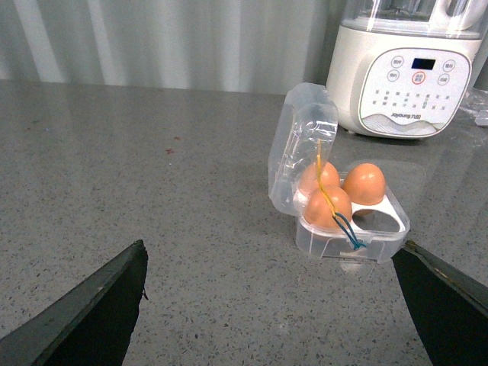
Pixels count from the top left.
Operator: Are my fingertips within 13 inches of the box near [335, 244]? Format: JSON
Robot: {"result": true}
